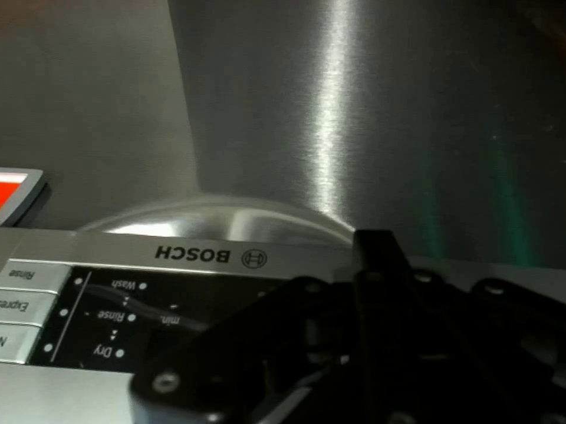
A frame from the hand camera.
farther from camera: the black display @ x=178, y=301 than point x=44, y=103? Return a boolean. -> False
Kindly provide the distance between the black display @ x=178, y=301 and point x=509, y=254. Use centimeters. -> Roughly 16.9 centimeters.
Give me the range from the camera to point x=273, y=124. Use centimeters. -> Roughly 32.2 centimeters.
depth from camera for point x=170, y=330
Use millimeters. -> Roughly 173 millimeters.
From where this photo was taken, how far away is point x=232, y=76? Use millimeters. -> Roughly 385 millimeters.
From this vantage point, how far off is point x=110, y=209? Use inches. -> Roughly 9.7 inches.
